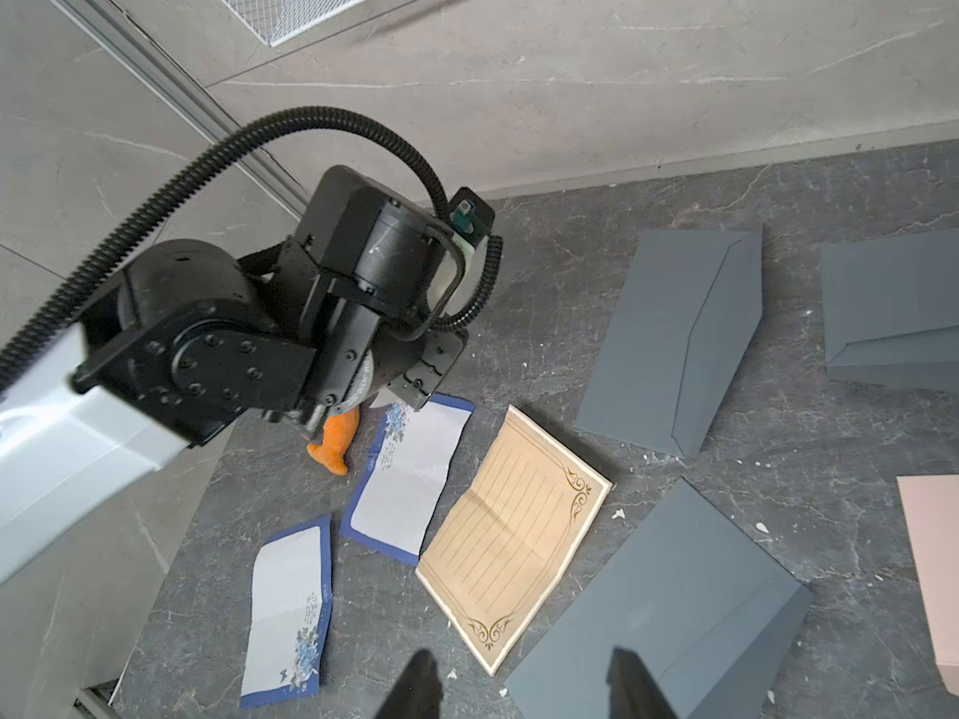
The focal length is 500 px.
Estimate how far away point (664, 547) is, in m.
0.405
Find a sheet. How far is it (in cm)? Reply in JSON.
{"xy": [494, 563], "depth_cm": 46.7}
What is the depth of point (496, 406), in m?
0.538
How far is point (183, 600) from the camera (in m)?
0.632
